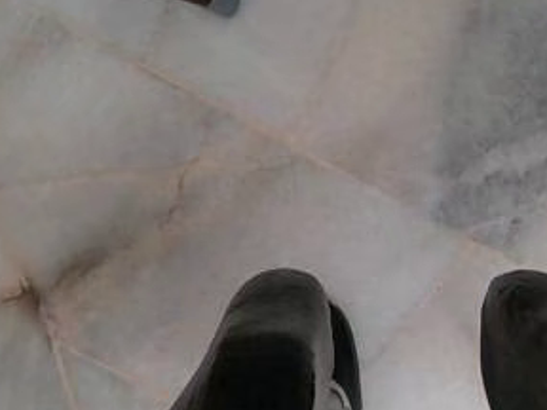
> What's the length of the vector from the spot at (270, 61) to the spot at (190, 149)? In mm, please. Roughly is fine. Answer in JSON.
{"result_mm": 103}
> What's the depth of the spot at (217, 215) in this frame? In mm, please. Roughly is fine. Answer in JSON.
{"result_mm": 664}
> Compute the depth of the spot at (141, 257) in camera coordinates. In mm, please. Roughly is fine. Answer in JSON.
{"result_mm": 667}
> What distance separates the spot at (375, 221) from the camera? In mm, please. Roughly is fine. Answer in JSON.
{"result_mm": 646}
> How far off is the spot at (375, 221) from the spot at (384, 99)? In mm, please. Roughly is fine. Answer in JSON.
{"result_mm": 104}
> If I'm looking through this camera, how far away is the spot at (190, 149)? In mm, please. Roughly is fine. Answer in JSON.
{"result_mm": 673}
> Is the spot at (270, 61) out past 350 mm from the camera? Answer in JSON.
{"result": true}
